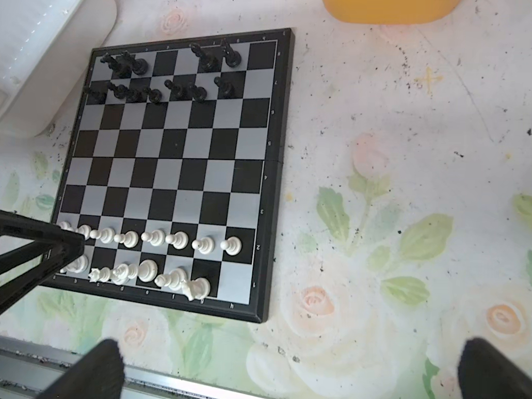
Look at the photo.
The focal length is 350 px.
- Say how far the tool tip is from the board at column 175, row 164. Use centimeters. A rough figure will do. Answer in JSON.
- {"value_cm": 32}
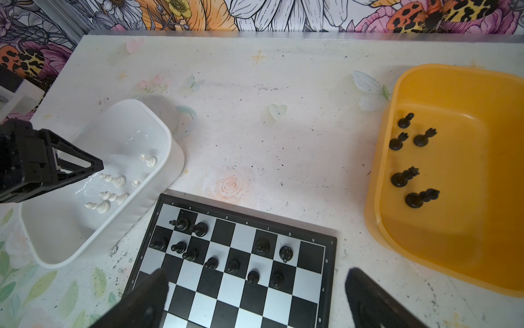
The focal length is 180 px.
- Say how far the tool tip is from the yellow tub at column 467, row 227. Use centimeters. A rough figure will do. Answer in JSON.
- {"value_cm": 31}
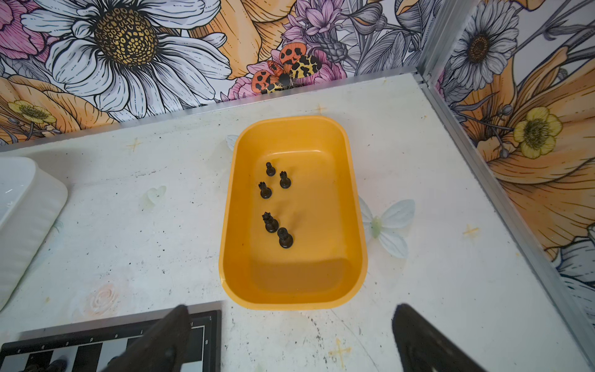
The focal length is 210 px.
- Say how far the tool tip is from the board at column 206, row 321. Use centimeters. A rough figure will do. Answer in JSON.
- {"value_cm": 21}
